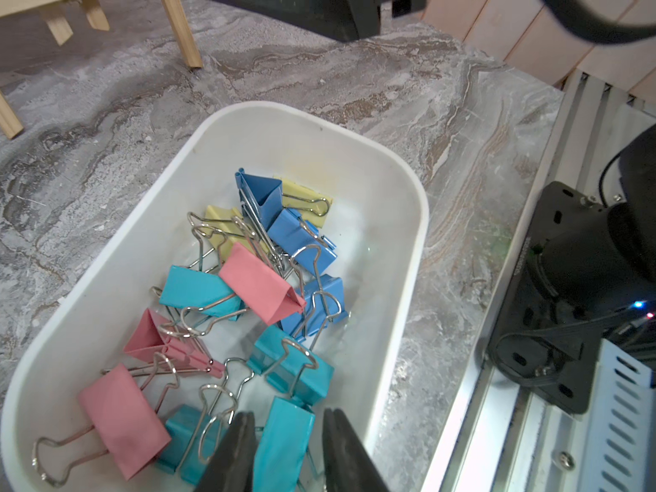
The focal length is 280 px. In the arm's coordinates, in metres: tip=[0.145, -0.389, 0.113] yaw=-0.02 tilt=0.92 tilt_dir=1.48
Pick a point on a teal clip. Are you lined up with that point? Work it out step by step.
Teal clip: at (280, 443)
Going straight down, the gripper lands at: (279, 414)
Gap right in the image ≈ 0.000 m
Gap up in the image ≈ -0.011 m
Image right, in the arm's axes = (cos(yaw), sin(yaw)) = (cos(-0.02), sin(-0.02)) = (1.000, -0.020)
Image up, in the arm's axes = (-sin(yaw), cos(yaw)) = (0.020, 1.000)
Move = gap right · image right + gap up · image up = 0.000 · (1.000, -0.020) + (-0.011) · (0.020, 1.000) = (0.000, -0.011) m
Goal = tip + move = (0.145, -0.389) + (0.000, -0.011) = (0.145, -0.400) m
Length of the move = √(0.000² + (-0.011)²) = 0.011 m
Lined up (within 0.02 m)? 0.011 < 0.02, so yes
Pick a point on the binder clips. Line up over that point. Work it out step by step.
Binder clips: at (261, 285)
Going straight down, the gripper lands at: (279, 414)
Gap right in the image ≈ -0.011 m
Gap up in the image ≈ 0.064 m
Image right, in the arm's axes = (cos(yaw), sin(yaw)) = (cos(-0.02), sin(-0.02)) = (1.000, -0.020)
Image up, in the arm's axes = (-sin(yaw), cos(yaw)) = (0.020, 1.000)
Move = gap right · image right + gap up · image up = -0.011 · (1.000, -0.020) + 0.064 · (0.020, 1.000) = (-0.010, 0.064) m
Goal = tip + move = (0.145, -0.389) + (-0.010, 0.064) = (0.135, -0.325) m
Length of the move = √((-0.010)² + 0.064²) = 0.065 m
Lined up already (within 0.02 m)? 0.065 ≥ 0.02, so no
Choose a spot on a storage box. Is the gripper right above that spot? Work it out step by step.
Storage box: at (286, 118)
Going straight down, the gripper lands at: (279, 414)
Gap right in the image ≈ 0.003 m
Gap up in the image ≈ 0.185 m
Image right, in the arm's axes = (cos(yaw), sin(yaw)) = (cos(-0.02), sin(-0.02)) = (1.000, -0.020)
Image up, in the arm's axes = (-sin(yaw), cos(yaw)) = (0.020, 1.000)
Move = gap right · image right + gap up · image up = 0.003 · (1.000, -0.020) + 0.185 · (0.020, 1.000) = (0.007, 0.185) m
Goal = tip + move = (0.145, -0.389) + (0.007, 0.185) = (0.152, -0.204) m
Length of the move = √(0.007² + 0.185²) = 0.185 m
Lined up (within 0.02 m)? 0.185 ≥ 0.02, so no
